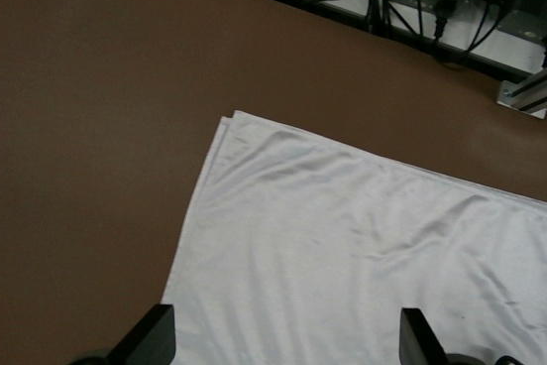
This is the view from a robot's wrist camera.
| the cloth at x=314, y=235 L/R of the jaws | right |
| the cloth depth (from camera) | 58.0 centimeters |
